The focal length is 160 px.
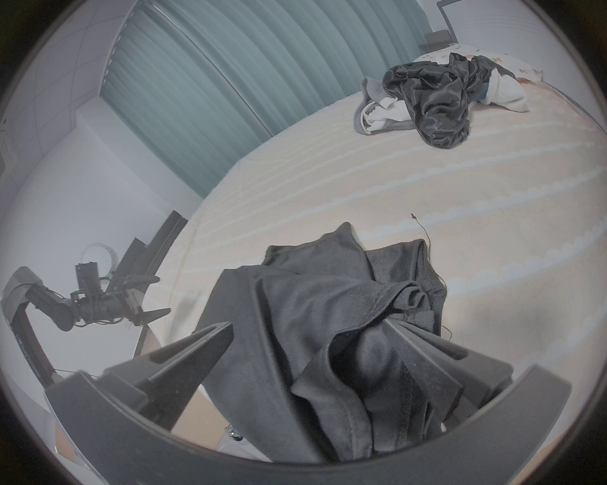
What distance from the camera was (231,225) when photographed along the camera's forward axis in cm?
44.4

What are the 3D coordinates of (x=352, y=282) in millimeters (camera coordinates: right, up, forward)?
(43, -34, 138)

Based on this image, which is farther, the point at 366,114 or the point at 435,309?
the point at 366,114

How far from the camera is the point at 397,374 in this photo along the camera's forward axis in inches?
3.28

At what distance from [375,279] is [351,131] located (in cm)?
43.9

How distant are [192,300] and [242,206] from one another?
0.986ft

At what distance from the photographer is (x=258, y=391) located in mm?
119

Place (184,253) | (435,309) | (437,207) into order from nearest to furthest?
(435,309), (437,207), (184,253)

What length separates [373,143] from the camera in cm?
29.6

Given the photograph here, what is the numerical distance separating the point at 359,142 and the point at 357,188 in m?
0.177

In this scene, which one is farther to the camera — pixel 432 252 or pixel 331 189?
pixel 331 189

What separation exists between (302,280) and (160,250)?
246.0 cm

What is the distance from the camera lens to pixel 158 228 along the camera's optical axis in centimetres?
193.9

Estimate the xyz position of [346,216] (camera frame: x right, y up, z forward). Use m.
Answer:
(0.060, 0.037, 0.221)

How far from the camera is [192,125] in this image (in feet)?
4.479

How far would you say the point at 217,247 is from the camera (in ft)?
1.353

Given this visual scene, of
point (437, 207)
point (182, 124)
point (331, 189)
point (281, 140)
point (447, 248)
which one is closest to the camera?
point (447, 248)

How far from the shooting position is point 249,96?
1.135 metres

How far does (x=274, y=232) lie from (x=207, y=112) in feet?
6.180

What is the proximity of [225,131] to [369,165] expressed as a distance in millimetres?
1841

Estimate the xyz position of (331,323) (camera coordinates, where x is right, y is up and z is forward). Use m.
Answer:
(0.024, -0.066, 0.126)

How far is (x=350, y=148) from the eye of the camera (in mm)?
334

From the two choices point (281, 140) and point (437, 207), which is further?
point (281, 140)
